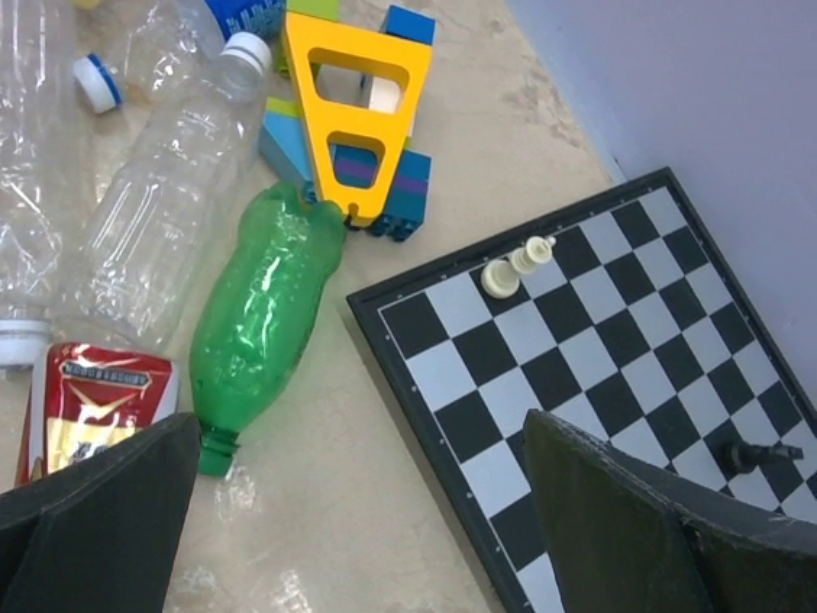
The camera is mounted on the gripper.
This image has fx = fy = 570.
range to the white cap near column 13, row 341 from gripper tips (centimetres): 21.8
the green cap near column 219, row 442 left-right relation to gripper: left
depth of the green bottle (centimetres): 29.4
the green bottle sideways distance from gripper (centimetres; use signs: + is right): -5.5
